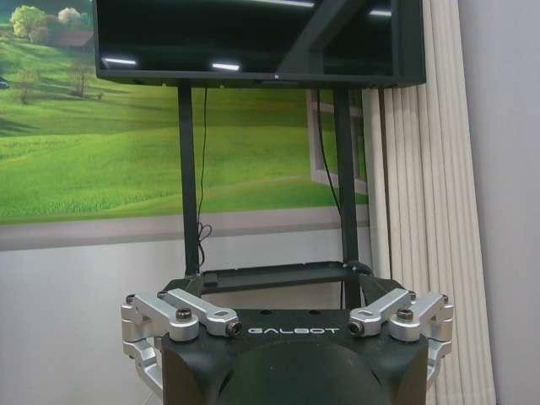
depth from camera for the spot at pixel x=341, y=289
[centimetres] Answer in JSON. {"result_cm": 110.1}
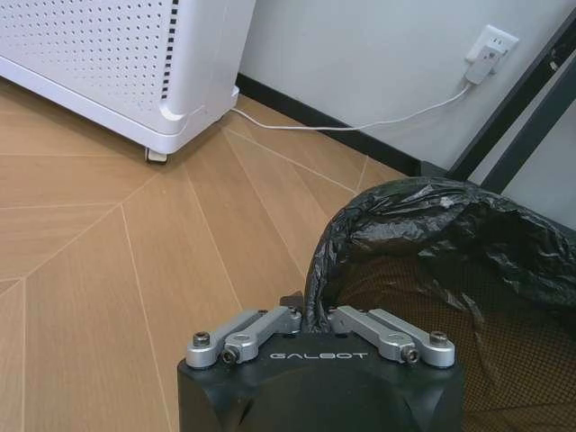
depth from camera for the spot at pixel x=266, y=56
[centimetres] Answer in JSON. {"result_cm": 102.6}
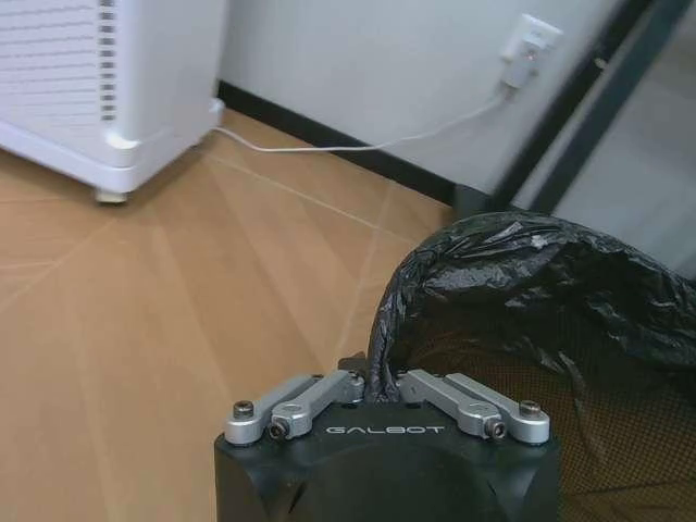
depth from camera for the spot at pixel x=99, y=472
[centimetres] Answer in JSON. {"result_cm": 41.1}
